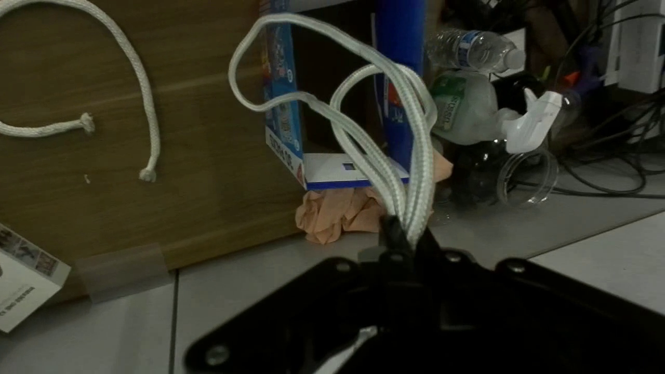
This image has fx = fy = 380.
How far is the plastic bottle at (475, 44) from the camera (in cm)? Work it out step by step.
True span: about 5.9 cm
Edges: (474, 70), (477, 30)
Span in the image = sqrt((477 - 474)^2 + (70 - 30)^2) = 40 px
Distance = focal length * true span / span in the image = 380 * 5.9 / 40 = 56.0 cm
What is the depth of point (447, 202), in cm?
79.8
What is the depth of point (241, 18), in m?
0.584
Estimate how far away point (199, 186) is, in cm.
67.0
